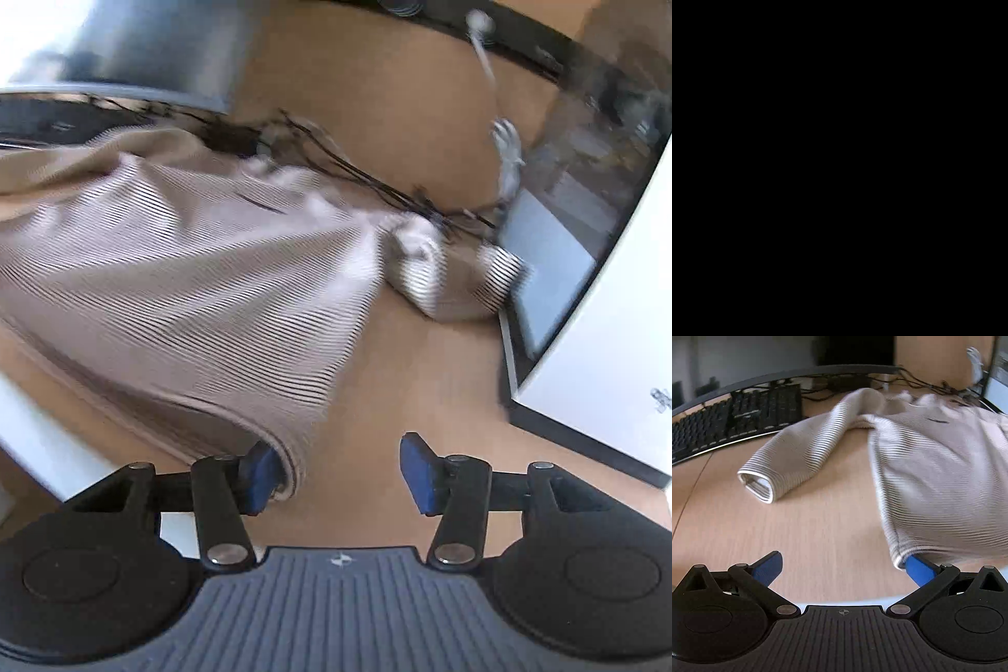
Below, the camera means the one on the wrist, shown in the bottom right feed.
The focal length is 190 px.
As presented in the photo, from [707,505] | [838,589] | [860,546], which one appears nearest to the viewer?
[838,589]

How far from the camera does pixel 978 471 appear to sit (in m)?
0.232

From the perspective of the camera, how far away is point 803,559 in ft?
0.583

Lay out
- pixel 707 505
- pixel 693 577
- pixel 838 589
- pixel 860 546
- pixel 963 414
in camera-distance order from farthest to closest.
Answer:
pixel 963 414, pixel 707 505, pixel 860 546, pixel 838 589, pixel 693 577

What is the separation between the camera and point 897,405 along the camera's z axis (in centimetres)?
33.7

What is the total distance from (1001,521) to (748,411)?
449 millimetres

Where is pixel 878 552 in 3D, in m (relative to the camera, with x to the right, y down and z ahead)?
(0.037, 0.047, 0.180)

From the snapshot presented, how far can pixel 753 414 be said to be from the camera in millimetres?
303

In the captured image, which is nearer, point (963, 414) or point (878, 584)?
point (878, 584)

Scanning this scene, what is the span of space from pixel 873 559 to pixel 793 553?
7.8 centimetres

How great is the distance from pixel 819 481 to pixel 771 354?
26.2 cm

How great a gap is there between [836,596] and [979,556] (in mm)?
156

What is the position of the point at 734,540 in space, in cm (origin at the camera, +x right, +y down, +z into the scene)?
(-11.9, 4.1, 19.0)

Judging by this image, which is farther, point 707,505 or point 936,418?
point 936,418

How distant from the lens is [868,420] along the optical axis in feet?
0.933

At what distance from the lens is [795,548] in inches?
7.31

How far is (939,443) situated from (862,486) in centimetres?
15.7

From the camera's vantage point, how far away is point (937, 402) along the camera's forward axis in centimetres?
33.2

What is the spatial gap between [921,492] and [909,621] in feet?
0.625

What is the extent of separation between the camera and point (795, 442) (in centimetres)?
23.5

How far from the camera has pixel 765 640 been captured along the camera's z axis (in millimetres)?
43

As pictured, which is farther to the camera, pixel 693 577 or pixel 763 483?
pixel 763 483

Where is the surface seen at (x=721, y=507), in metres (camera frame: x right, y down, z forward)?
(-0.158, 0.004, 0.220)
